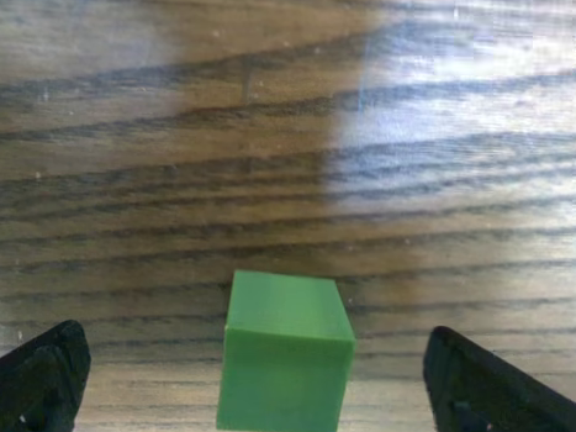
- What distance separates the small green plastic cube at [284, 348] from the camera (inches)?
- 3.2 in
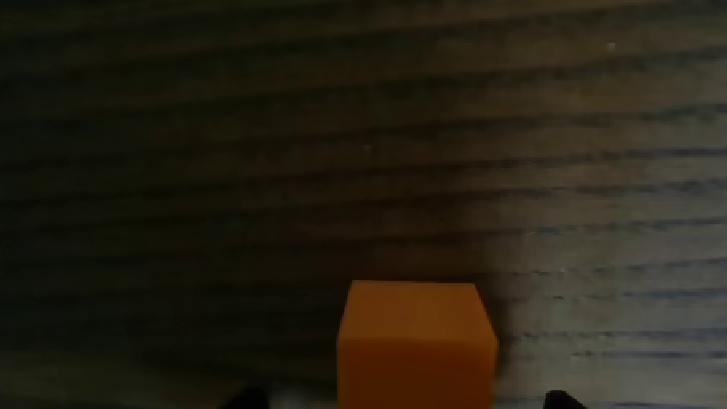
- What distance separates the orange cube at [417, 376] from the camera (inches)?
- 3.2 in
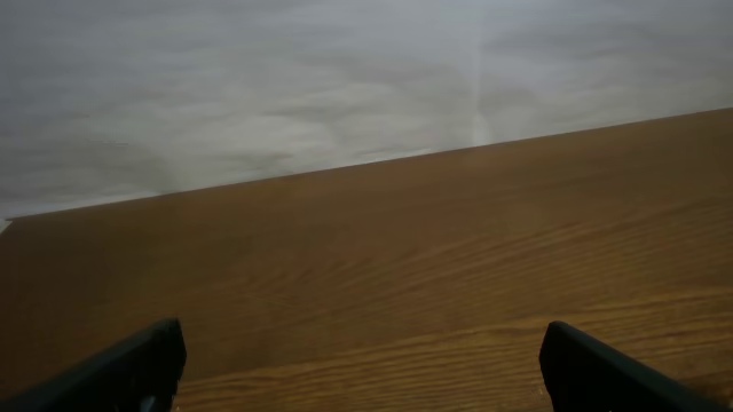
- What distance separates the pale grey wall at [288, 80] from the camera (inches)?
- 22.6 in
